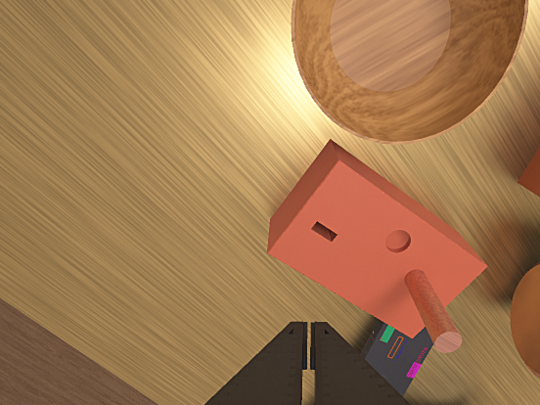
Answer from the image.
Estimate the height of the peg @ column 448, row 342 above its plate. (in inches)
~2 in
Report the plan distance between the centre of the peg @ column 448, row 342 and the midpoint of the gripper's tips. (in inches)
~3 in
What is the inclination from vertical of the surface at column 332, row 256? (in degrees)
~90 degrees
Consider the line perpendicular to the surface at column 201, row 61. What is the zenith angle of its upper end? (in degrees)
~0 degrees
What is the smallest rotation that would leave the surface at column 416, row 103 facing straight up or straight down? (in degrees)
~46 degrees
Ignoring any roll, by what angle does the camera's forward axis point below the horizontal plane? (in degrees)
~67 degrees
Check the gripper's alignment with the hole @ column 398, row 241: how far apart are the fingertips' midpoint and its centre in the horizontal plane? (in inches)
~2 in
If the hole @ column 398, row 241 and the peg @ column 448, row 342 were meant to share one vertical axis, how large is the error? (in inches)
~1 in
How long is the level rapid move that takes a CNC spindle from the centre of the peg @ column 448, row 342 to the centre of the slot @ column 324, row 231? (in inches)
~2 in
